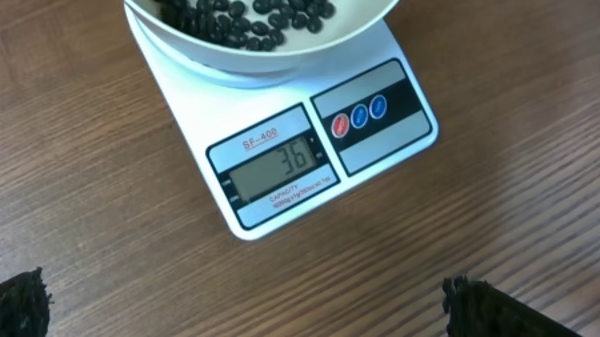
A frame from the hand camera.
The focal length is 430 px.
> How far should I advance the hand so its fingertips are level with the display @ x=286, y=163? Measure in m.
About 0.161 m, forward only.
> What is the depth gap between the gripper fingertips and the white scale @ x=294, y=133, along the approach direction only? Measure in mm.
Estimated 172 mm.
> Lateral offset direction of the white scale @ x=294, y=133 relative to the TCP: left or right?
From what I can see, right.
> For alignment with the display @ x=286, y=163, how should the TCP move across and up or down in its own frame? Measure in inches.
In the gripper frame, pointing the fingers straight at the display @ x=286, y=163 calls for a shift of 0.7 in to the right and 2.1 in down.
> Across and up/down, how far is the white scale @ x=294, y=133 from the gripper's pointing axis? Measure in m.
Shift 0.022 m to the right and 0.038 m down.
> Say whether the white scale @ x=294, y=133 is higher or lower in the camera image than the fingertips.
In the camera image, the white scale @ x=294, y=133 appears higher than the fingertips.
